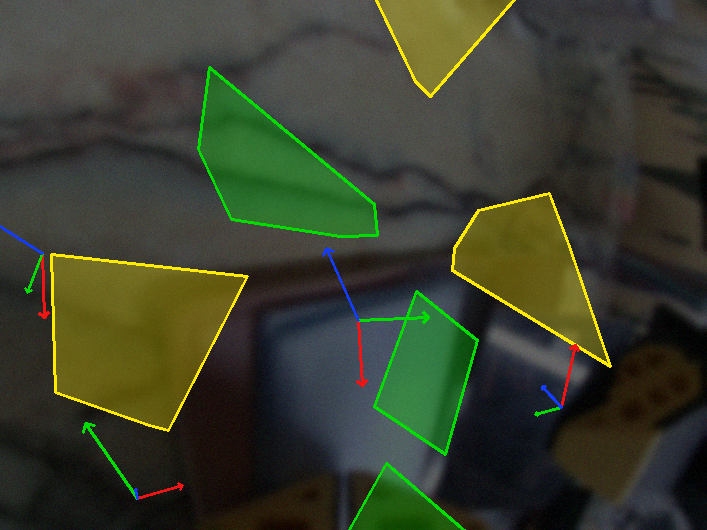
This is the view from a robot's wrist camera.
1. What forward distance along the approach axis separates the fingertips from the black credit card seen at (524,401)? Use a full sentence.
The black credit card seen at (524,401) lies ahead of the gripper tips, along the gripper axis, by 0.8 in.
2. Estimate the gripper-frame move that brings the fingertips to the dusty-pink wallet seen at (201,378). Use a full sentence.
The gripper-frame move from the fingertips to the dusty-pink wallet seen at (201,378) is 0.8 in left, 1.6 in up and 0.4 in back.
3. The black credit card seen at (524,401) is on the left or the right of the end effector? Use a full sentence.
The side of the gripper that the black credit card seen at (524,401) is on is the right.
